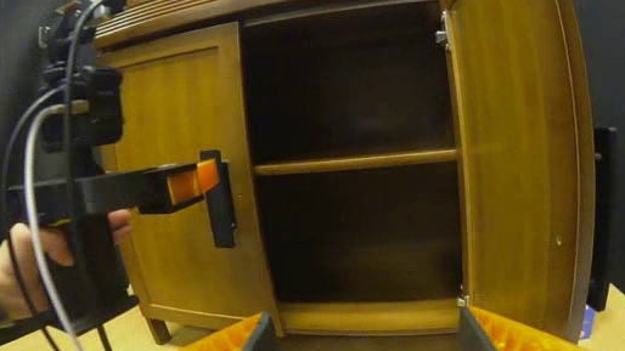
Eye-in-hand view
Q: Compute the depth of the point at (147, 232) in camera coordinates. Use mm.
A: It's roughly 606 millimetres from the lens.
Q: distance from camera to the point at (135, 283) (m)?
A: The depth is 0.642 metres.
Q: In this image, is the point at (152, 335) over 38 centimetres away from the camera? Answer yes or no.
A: Yes.
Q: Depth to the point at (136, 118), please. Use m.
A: Roughly 0.567 metres.
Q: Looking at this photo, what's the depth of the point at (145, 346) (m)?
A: Around 0.682 metres.
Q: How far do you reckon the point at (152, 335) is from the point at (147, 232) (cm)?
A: I'd say 28.9 centimetres.
